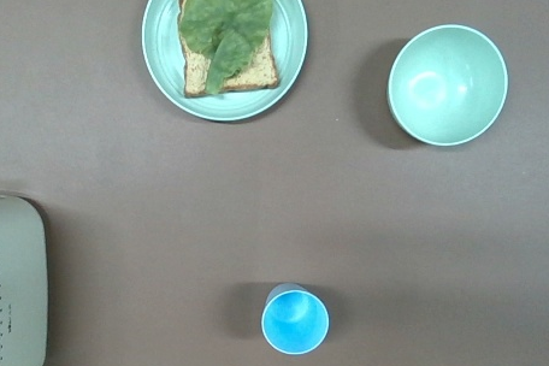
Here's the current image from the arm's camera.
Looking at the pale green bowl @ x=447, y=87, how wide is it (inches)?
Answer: About 5 inches, judging by the image.
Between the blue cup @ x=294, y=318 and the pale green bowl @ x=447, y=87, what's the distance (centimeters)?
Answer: Approximately 35 centimeters.
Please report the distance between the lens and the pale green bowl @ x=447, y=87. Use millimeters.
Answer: I'd estimate 572 millimeters.
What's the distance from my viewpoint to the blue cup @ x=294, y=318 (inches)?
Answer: 24 inches.
